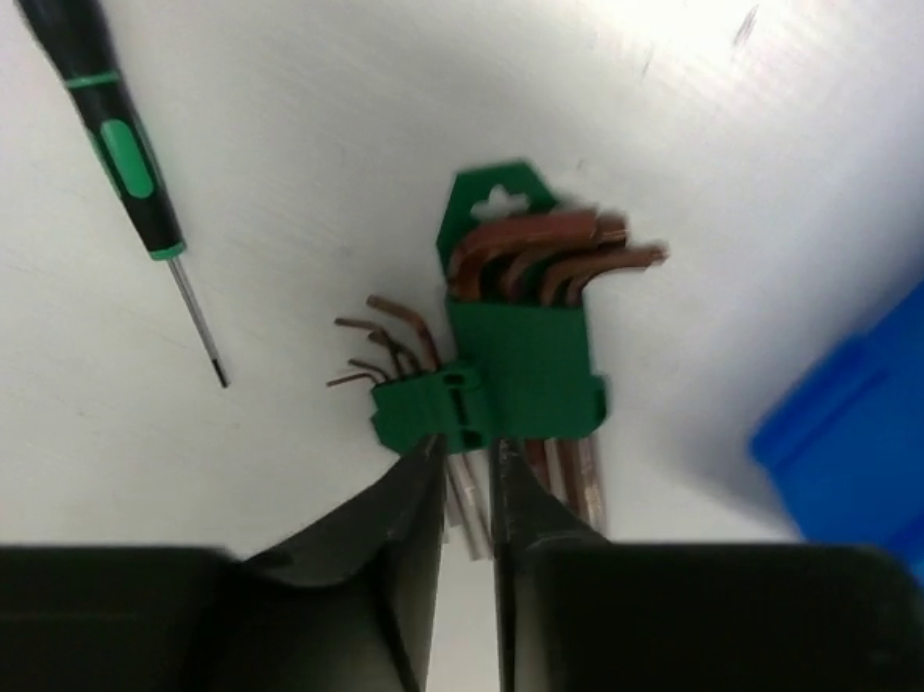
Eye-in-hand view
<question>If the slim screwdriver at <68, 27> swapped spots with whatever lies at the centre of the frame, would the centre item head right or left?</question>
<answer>left</answer>
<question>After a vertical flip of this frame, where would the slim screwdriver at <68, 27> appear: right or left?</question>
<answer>left</answer>
